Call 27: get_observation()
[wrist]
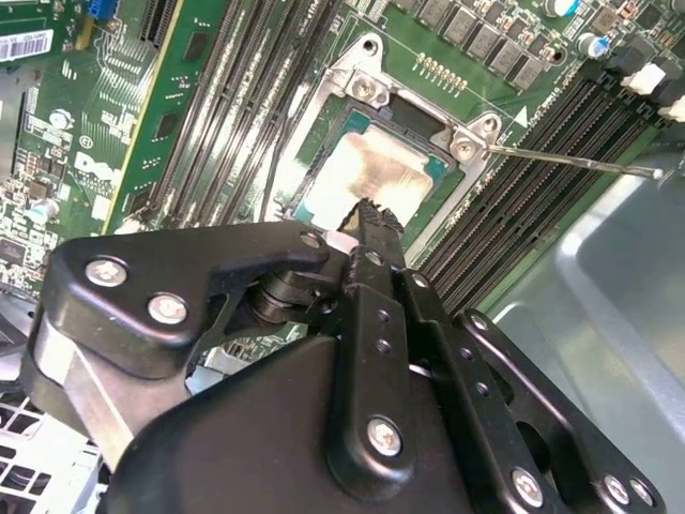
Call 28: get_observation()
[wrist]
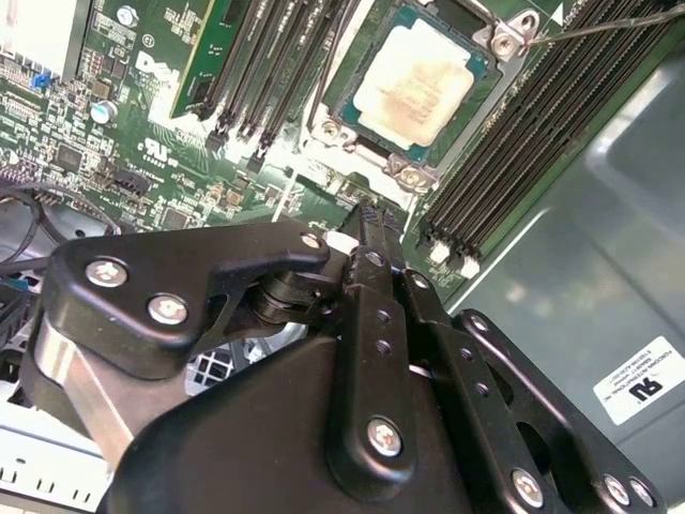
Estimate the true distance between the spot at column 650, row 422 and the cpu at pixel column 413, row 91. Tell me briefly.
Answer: Somewhere around 15.1 cm.
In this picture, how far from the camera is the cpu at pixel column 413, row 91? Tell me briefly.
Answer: I'd say 18.7 cm.
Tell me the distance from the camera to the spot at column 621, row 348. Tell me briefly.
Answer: Roughly 15.0 cm.
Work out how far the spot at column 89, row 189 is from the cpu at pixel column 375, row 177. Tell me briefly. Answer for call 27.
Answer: About 12.4 cm apart.
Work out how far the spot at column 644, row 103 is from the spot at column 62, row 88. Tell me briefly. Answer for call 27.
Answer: It's about 21.6 cm.
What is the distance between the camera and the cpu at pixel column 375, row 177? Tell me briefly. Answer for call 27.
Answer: Maybe 17.1 cm.
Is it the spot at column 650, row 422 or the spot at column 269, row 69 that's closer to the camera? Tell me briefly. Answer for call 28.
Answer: The spot at column 650, row 422 is nearer.
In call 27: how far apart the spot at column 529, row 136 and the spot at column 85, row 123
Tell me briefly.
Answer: About 17.8 cm apart.
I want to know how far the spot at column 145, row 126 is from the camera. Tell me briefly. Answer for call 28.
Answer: Maybe 20.4 cm.
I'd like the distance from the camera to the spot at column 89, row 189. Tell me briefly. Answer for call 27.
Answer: Estimated at 18.4 cm.
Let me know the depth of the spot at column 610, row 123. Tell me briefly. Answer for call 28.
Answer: The spot at column 610, row 123 sits about 20.1 cm away.
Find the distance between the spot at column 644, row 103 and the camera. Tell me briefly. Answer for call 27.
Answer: Depth: 15.0 cm.
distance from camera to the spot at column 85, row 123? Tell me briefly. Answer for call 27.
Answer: 16.8 cm.
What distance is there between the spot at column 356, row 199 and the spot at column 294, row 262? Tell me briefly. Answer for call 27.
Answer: About 8.0 cm apart.
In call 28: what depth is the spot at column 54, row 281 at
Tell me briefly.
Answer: I'd estimate 6.4 cm.
